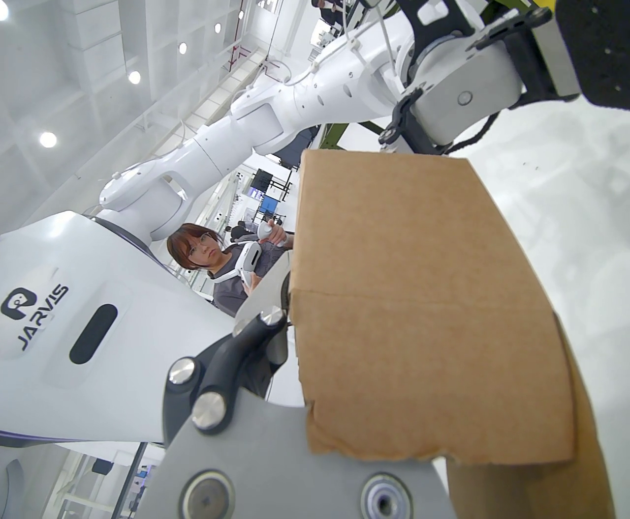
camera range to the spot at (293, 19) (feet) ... 17.5
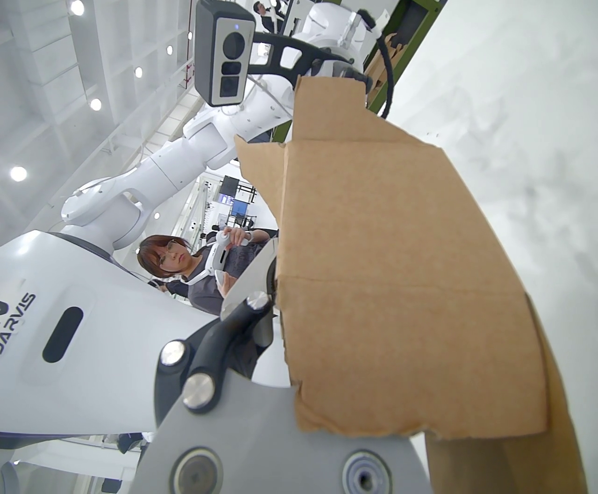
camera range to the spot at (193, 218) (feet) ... 18.4
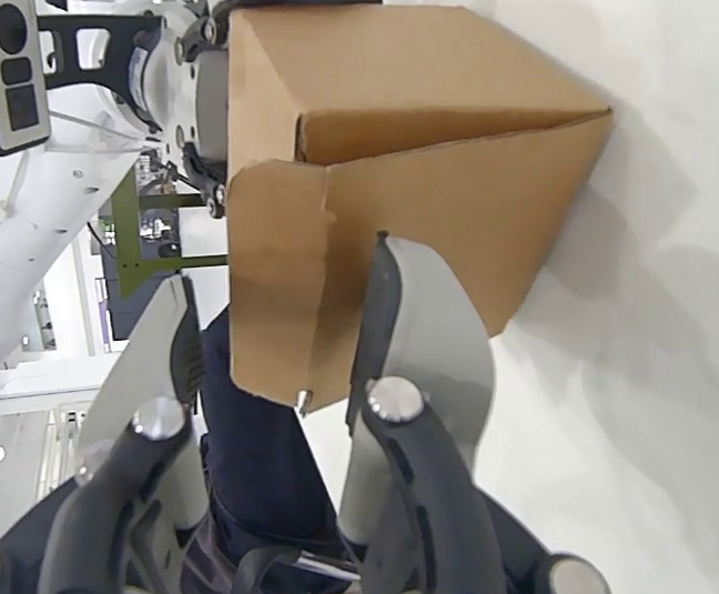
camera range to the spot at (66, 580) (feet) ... 0.2
